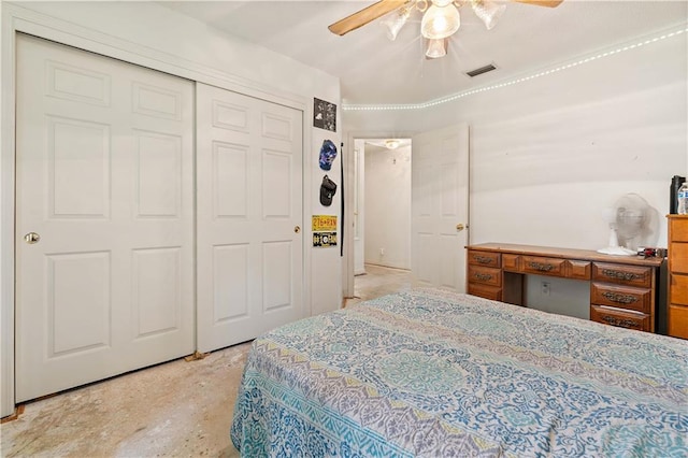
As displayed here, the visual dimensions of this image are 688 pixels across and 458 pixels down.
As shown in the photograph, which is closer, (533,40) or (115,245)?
(115,245)

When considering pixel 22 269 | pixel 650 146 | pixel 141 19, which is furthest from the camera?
pixel 650 146

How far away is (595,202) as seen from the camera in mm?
2715

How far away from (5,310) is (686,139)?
174 inches

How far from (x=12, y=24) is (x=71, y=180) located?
2.67 ft

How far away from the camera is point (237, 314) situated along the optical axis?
257 cm

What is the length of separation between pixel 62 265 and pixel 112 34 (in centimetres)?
142

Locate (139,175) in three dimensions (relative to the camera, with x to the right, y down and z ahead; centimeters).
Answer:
(-135, -35, 209)

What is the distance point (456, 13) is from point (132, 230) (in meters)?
2.30

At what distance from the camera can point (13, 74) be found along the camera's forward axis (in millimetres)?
1653

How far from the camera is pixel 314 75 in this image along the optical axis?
303 cm

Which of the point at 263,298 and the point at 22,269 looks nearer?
the point at 22,269

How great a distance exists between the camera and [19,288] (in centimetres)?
172

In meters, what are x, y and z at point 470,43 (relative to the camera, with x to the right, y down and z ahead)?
(1.02, -1.50, 2.57)

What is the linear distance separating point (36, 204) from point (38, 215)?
6 cm

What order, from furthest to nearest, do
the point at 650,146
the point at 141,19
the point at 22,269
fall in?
1. the point at 650,146
2. the point at 141,19
3. the point at 22,269

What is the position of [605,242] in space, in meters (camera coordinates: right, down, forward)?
(2.20, 0.11, 2.67)

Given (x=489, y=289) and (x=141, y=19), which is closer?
(x=141, y=19)

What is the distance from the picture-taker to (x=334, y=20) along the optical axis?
2.27 metres

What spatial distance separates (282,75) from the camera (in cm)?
279

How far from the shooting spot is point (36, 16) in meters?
1.72

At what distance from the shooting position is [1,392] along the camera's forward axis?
161cm

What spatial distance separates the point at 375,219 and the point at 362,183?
103 cm
